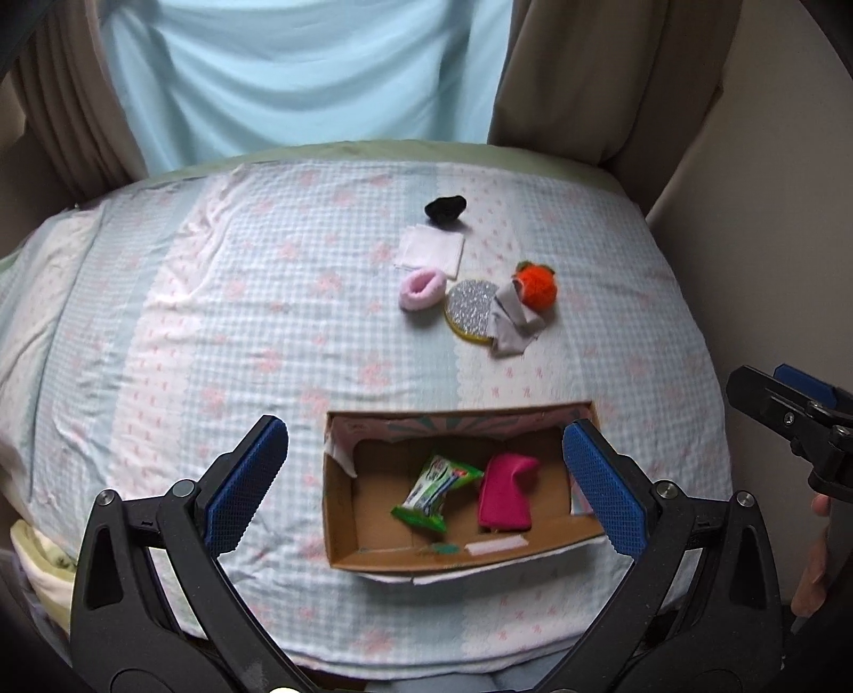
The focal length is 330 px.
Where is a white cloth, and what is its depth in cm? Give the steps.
Location: (425, 246)
Endpoints: (400, 242), (460, 257)
Apparent size = √((460 - 400)² + (257 - 242)²) = 62 px
True size ≈ 11.1 cm
Depth = focal length × true size / apparent size = 330 × 11.1 / 62 = 59.1 cm
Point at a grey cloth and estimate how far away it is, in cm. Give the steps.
Location: (513, 325)
Endpoints: (491, 303), (526, 346)
Apparent size = √((526 - 491)² + (346 - 303)²) = 55 px
True size ≈ 8.7 cm
Depth = focal length × true size / apparent size = 330 × 8.7 / 55 = 52.2 cm
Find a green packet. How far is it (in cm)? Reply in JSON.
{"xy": [442, 475], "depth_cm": 36.2}
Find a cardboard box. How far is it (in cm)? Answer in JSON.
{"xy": [374, 460], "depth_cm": 39.9}
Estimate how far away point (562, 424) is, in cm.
42.0
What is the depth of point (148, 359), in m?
0.429
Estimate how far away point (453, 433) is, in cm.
40.2
